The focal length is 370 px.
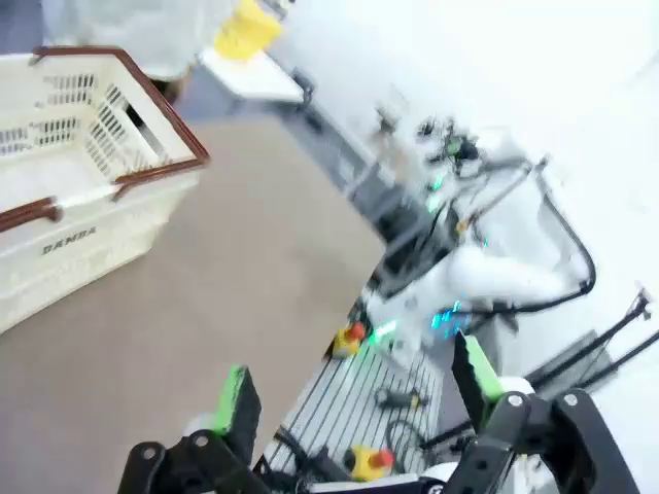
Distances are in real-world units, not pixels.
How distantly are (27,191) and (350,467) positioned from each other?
0.82m

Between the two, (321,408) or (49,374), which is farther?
(321,408)

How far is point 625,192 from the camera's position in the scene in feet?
11.54

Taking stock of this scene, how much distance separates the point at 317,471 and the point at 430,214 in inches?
87.03

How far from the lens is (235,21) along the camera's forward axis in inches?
46.50

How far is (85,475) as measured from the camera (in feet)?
0.95

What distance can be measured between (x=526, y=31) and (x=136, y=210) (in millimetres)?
4633

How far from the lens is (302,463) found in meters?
0.68

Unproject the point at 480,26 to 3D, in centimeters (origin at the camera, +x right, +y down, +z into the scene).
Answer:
(168.7, -281.5, 352.6)

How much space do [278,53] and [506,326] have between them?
15.530 feet

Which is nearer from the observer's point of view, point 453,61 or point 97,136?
point 97,136

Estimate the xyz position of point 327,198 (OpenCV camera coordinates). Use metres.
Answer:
(-0.028, -0.210, 1.143)

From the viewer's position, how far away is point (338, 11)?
411.1cm

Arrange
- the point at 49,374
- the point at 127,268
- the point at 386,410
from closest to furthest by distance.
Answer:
1. the point at 49,374
2. the point at 127,268
3. the point at 386,410

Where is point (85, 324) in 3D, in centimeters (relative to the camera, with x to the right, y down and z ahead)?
(-32.0, 7.6, 39.6)

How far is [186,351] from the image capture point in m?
0.49

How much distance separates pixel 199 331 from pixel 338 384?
1.580ft

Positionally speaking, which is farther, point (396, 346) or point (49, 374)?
point (396, 346)

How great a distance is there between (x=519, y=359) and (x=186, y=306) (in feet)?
12.53

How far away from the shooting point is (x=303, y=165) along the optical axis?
1153mm

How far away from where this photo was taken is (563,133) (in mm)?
3650

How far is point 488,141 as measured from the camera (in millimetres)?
1033

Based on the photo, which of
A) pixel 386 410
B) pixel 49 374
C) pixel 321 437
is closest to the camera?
pixel 49 374
